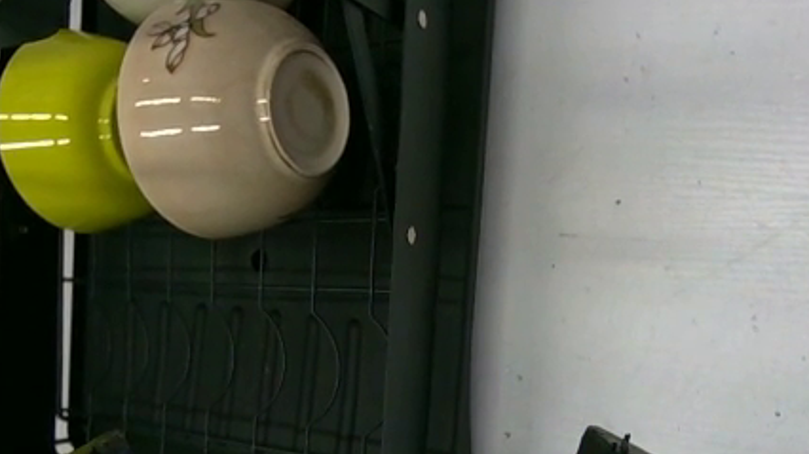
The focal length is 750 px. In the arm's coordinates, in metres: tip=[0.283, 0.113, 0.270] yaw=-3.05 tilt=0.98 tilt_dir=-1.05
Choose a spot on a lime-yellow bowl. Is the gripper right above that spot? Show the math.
Lime-yellow bowl: at (57, 139)
Where the gripper would land: (638, 363)
Gap right in the picture ~ -0.249 m
Gap up in the picture ~ 0.113 m
Picture right, in the arm's axes = (cos(yaw), sin(yaw)) = (cos(-3.05), sin(-3.05)) = (-0.996, -0.091)
Picture up, in the arm's axes = (-sin(yaw), cos(yaw)) = (0.091, -0.996)
Move = gap right * picture right + gap up * picture up = -0.249 * (-0.996, -0.091) + 0.113 * (0.091, -0.996) = (0.258, -0.090) m
Target = tip + move = (0.283, 0.113) + (0.258, -0.090) = (0.541, 0.023) m
Distance to move = sqrt(0.258**2 + (-0.090)**2) = 0.273 m
Lined up (within 0.02 m)? 0.273 >= 0.02, so no
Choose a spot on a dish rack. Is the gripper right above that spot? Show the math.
Dish rack: at (282, 371)
Where the gripper would land: (638, 363)
Gap right in the picture ~ -0.198 m
Gap up in the picture ~ -0.008 m
Picture right, in the arm's axes = (cos(yaw), sin(yaw)) = (cos(-3.05), sin(-3.05)) = (-0.996, -0.091)
Picture up, in the arm's axes = (-sin(yaw), cos(yaw)) = (0.091, -0.996)
Move = gap right * picture right + gap up * picture up = -0.198 * (-0.996, -0.091) + (-0.008) * (0.091, -0.996) = (0.196, 0.026) m
Target = tip + move = (0.283, 0.113) + (0.196, 0.026) = (0.479, 0.139) m
Distance to move = sqrt(0.196**2 + 0.026**2) = 0.198 m
Lined up (within 0.02 m)? 0.198 >= 0.02, so no
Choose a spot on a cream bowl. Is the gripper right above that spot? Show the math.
Cream bowl: at (230, 105)
Where the gripper would land: (638, 363)
Gap right in the picture ~ -0.131 m
Gap up in the picture ~ 0.111 m
Picture right, in the arm's axes = (cos(yaw), sin(yaw)) = (cos(-3.05), sin(-3.05)) = (-0.996, -0.091)
Picture up, in the arm's axes = (-sin(yaw), cos(yaw)) = (0.091, -0.996)
Move = gap right * picture right + gap up * picture up = -0.131 * (-0.996, -0.091) + 0.111 * (0.091, -0.996) = (0.141, -0.099) m
Target = tip + move = (0.283, 0.113) + (0.141, -0.099) = (0.424, 0.014) m
Distance to move = sqrt(0.141**2 + (-0.099)**2) = 0.172 m
Lined up (within 0.02 m)? 0.172 >= 0.02, so no
